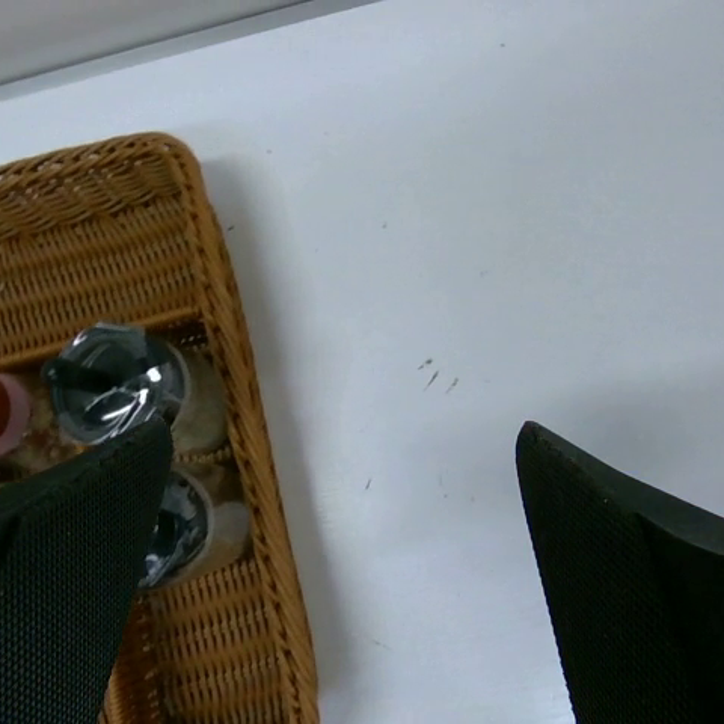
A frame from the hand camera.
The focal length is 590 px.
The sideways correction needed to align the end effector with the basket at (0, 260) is 0.262 metres left.
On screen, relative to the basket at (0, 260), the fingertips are lower.
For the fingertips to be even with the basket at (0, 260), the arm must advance 0.247 metres.
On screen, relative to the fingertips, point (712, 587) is lower.
